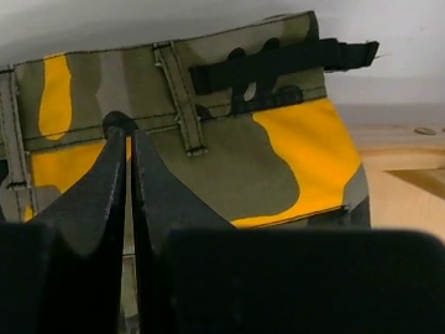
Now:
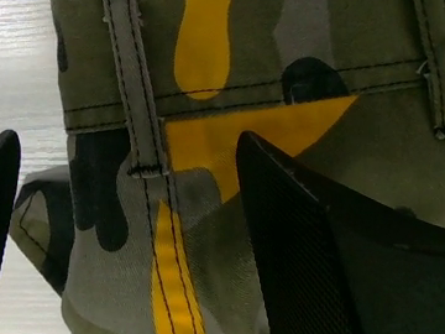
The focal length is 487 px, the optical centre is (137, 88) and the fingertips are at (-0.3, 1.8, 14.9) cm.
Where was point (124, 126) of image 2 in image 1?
[5, 158]
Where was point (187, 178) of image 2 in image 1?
[43, 191]
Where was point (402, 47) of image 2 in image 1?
[165, 106]
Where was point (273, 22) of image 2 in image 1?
[96, 91]
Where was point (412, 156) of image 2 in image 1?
[175, 166]
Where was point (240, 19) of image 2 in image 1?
[77, 88]
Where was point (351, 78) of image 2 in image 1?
[141, 123]
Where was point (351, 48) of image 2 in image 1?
[139, 106]
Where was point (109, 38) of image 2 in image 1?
out of view
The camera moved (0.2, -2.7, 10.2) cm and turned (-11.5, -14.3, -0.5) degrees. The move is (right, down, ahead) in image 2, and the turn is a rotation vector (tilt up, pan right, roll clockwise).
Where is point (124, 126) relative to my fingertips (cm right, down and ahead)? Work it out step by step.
Match in image 1: (5, 158)
Lens distortion: small
Corrected for the turn = (5, 158) rotated by (11.5, 14.3, 0.5) degrees = (130, 58)
Shift in y = 58 - 126 = -68 px
Pixels from centre = 58 - 88 = -30 px
Depth = (focal length · move down - pixels from centre · move ahead) / shift = (487 · (-2.7) - (-30) · 10.2) / (-68) = (-1314.9 - (-306)) / (-68) = -1008.9 / (-68) = 14.8 cm
Right of the camera = (x - centre x) · depth / focal length = (124 - 137) · 14.8 / 487 = -0.4 cm
Down from the camera = (y - centre y) · depth / focal length = (126 - 88) · 14.8 / 487 = 1.2 cm
From the fingertips = (right, down, depth) - fingertips = (-0.4, 1.2, 14.8) - (-0.3, 1.8, 14.9) = (-0.1, -0.6, -0.1) cm
Between the fingers? yes
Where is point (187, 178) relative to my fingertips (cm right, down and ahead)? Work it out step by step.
Match in image 1: (43, 191)
Lens distortion: small
Corrected for the turn = (43, 191) rotated by (11.5, 14.3, 0.5) degrees = (166, 90)
Shift in y = 90 - 178 = -88 px
Pixels from centre = 90 - 88 = 2 px
Depth = (focal length · move down - pixels from centre · move ahead) / shift = (487 · (-2.7) - 2 · 10.2) / (-88) = (-1314.9 - 20.4) / (-88) = -1335.3 / (-88) = 15.2 cm
Right of the camera = (x - centre x) · depth / focal length = (187 - 137) · 15.2 / 487 = 1.6 cm
Down from the camera = (y - centre y) · depth / focal length = (178 - 88) · 15.2 / 487 = 2.8 cm
From the fingertips = (right, down, depth) - fingertips = (1.6, 2.8, 15.2) - (-0.3, 1.8, 14.9) = (1.9, 1.0, 0.3) cm
Between the fingers? yes
